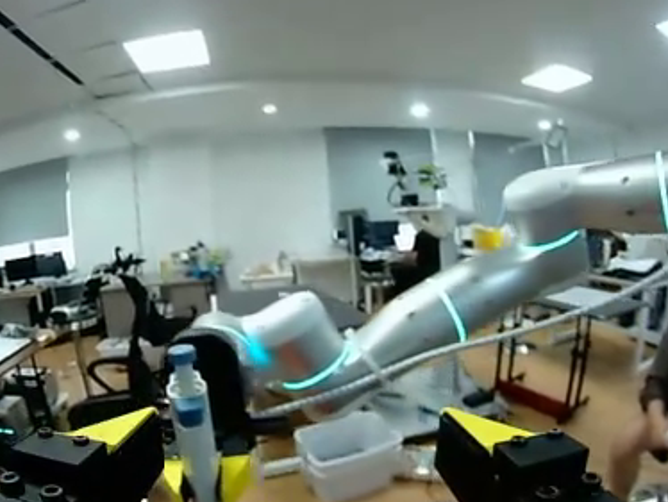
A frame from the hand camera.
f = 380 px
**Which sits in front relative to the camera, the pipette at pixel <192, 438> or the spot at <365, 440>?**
pipette at pixel <192, 438>

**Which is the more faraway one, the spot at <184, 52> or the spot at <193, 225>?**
spot at <193, 225>

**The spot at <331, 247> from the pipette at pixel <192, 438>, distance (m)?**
5.13

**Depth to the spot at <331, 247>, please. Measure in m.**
5.32

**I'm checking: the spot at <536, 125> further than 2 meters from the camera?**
yep

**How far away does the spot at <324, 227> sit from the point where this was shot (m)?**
5.28

